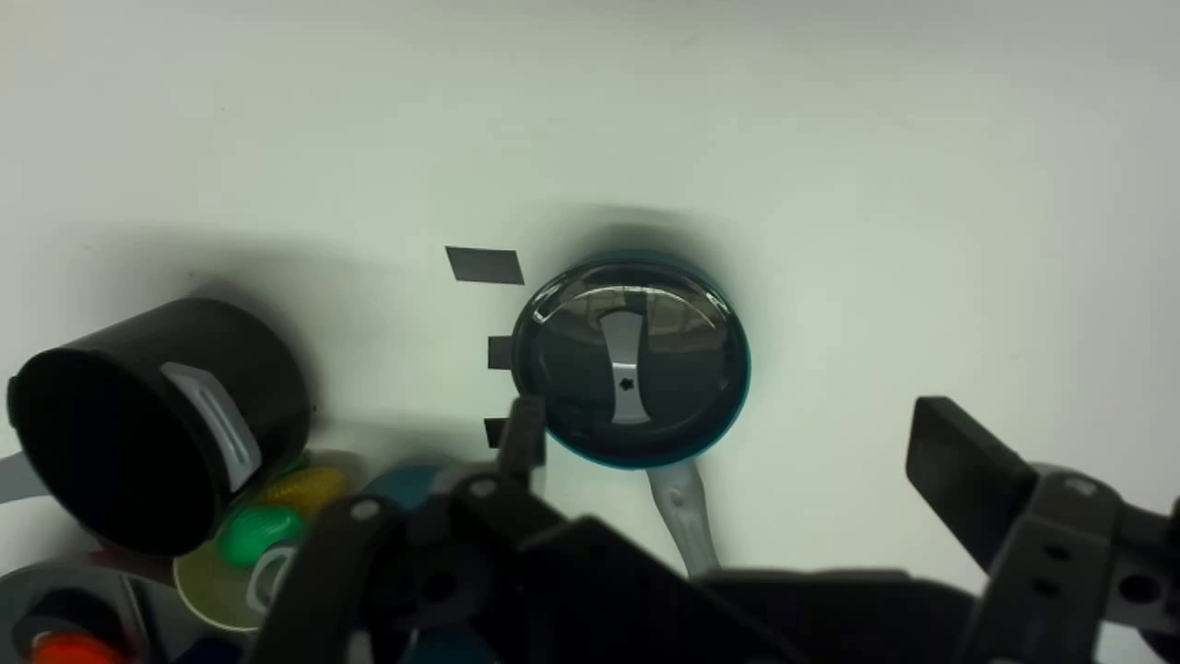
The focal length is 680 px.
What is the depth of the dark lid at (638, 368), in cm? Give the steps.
True size ≈ 11.4 cm
Endpoints: (569, 269), (699, 453)
Size in pixels = √((699 − 569)² + (453 − 269)²) = 225 px
Depth = focal length × true size ÷ size in pixels = 680 × 11.4 ÷ 225 = 34.5 cm
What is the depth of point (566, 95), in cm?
31.1
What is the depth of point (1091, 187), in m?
0.30
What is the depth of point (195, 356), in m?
0.31
